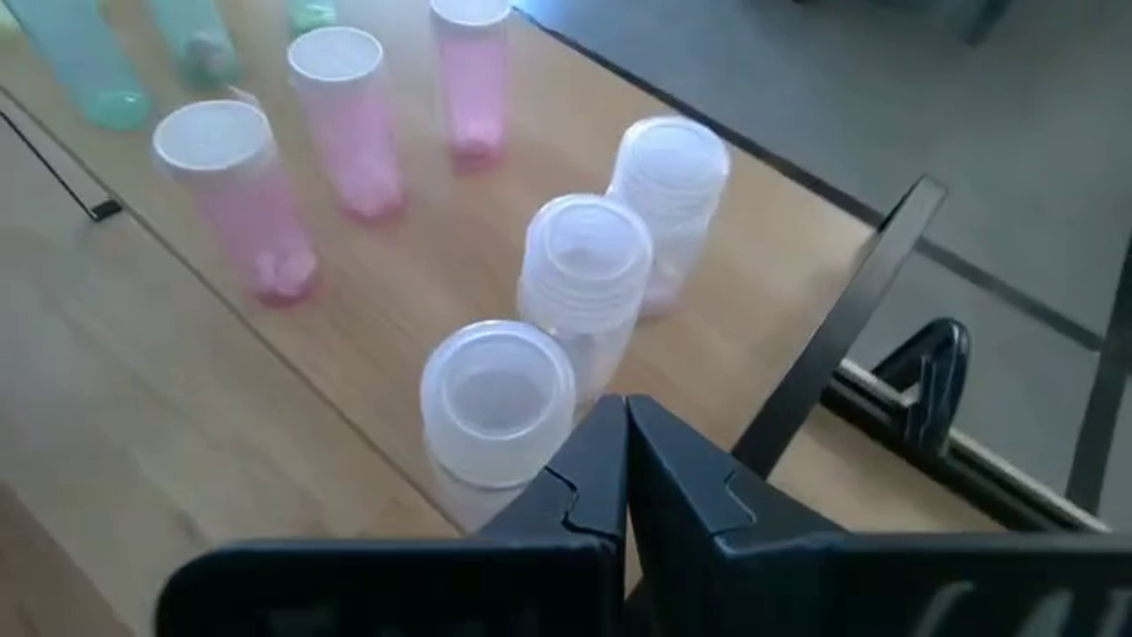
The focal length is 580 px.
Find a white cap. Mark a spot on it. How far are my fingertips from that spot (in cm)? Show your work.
Where the fingertips would meet: pixel (633, 417), depth: about 10.9 cm
White cap: pixel (497, 381), depth: about 12.9 cm
Ahead = object depth - fingertip depth = 12.9 - 10.9 = 2.0 cm
Right of the fingertips: about -2.9 cm
Down from the fingertips: about -0.5 cm
Total distance = sqrt(ahead^2 + right^2 + down^2) = sqrt(2.0^2 + (-2.9)^2 + (-0.5)^2) = 3.6 cm
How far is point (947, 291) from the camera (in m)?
1.55
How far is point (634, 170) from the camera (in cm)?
16.1
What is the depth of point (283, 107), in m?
0.24
